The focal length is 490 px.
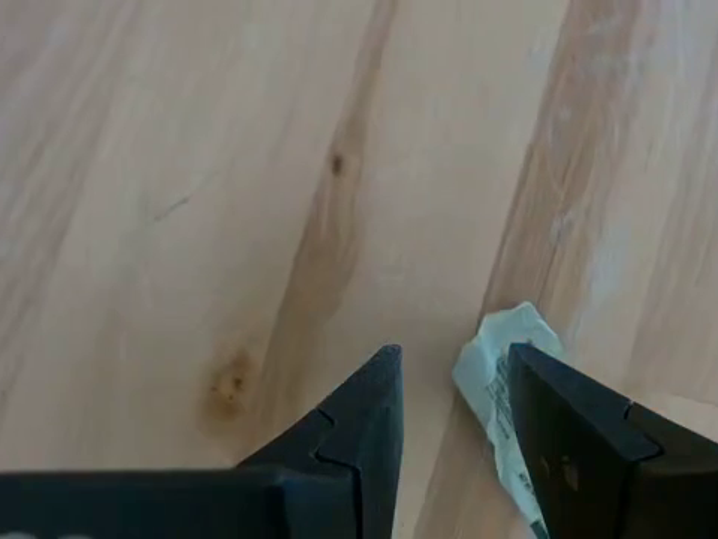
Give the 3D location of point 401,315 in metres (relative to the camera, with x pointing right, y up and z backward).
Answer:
(0.011, -0.012, -0.126)

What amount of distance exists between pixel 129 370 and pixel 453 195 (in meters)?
0.09

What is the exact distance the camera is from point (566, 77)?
0.13 meters

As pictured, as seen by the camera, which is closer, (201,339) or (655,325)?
(201,339)

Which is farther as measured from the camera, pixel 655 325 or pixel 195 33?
pixel 655 325

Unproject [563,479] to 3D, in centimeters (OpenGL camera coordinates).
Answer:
(3.3, -3.4, -7.5)

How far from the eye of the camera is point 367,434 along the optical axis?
0.07 m

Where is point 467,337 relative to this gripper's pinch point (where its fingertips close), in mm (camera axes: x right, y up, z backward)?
(8, 2, -21)

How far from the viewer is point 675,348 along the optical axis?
0.461 feet

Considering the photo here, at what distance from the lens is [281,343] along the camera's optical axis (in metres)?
0.12

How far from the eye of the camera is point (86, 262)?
114mm

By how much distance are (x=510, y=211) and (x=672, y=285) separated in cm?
5.9

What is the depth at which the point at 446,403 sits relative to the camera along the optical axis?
0.13 metres

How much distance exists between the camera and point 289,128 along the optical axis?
0.12 m

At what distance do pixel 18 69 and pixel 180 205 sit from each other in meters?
0.04

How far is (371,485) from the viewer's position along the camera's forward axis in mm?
66

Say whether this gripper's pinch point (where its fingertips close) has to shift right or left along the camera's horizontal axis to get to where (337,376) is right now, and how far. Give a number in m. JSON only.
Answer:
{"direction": "left", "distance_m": 0.026}

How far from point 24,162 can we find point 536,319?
0.13 m

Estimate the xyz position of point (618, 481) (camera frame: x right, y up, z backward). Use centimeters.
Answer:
(3.3, -2.7, -5.8)

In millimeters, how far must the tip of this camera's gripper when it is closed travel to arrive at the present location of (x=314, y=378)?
36

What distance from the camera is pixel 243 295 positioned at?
0.12 m

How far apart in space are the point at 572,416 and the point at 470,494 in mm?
72

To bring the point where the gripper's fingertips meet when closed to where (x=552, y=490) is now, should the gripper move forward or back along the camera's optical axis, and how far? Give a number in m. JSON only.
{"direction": "back", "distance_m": 0.029}

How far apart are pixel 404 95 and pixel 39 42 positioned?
0.08 meters
